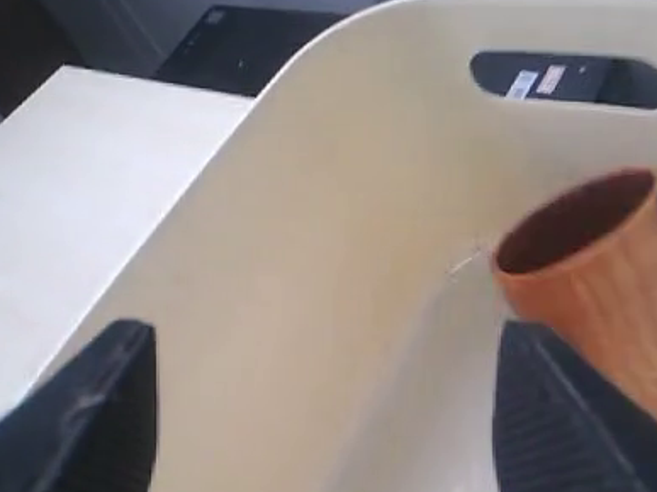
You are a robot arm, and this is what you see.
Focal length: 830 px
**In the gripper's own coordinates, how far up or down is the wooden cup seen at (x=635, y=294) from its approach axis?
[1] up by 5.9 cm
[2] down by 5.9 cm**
[2]

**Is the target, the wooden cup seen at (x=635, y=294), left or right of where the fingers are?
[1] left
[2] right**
[2]

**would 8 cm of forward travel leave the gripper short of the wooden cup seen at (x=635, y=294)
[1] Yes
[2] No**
[1]

